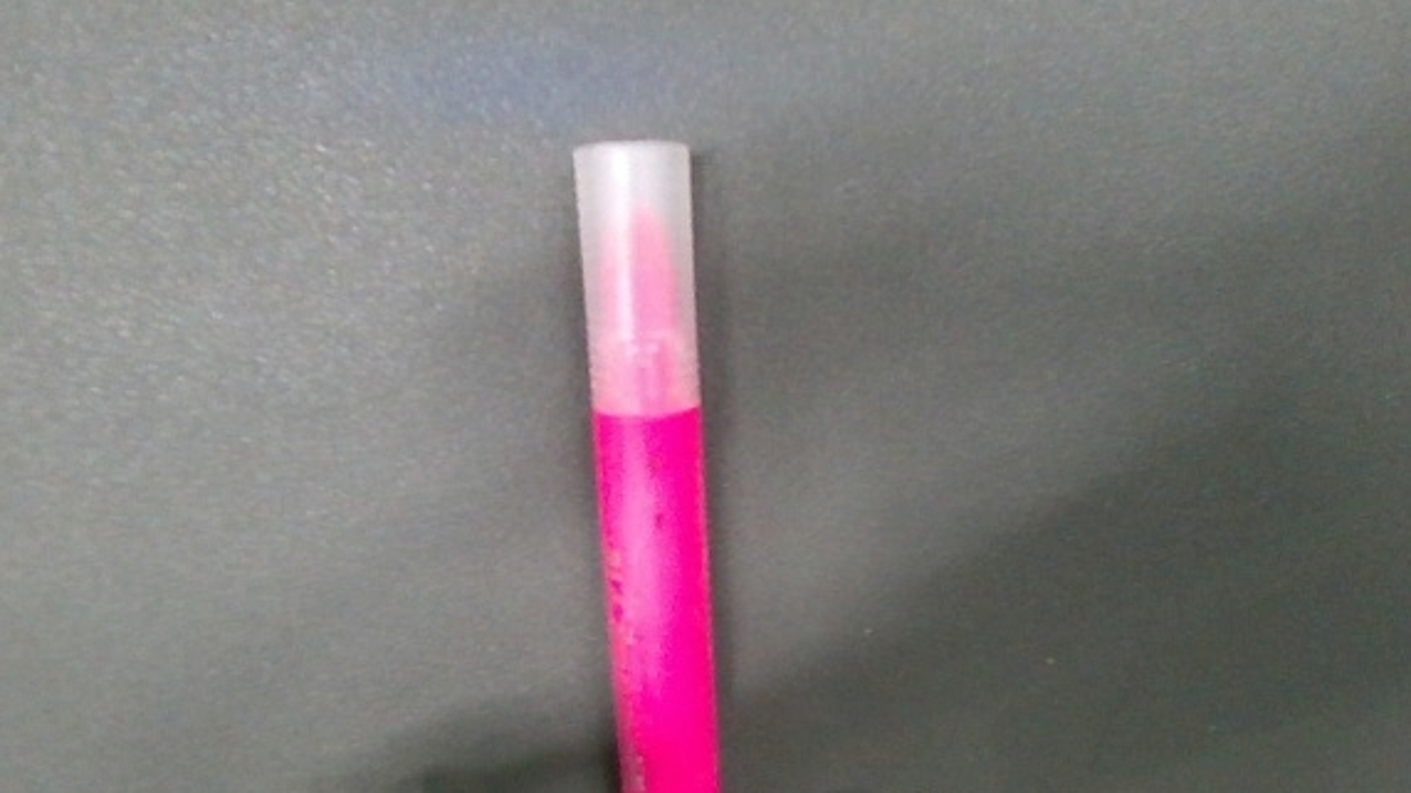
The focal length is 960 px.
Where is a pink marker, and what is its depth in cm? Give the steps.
Pixel: (633, 186)
Edge pixels: (603, 568), (707, 563)
Span in pixels = sqrt((707 - 603)^2 + (568 - 563)^2) = 104 px
Physical span: about 1.5 cm
Distance = focal length * physical span / span in pixels = 960 * 1.5 / 104 = 13.8 cm
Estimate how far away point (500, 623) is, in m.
0.15
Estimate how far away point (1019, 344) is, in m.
0.14
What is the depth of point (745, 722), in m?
0.16
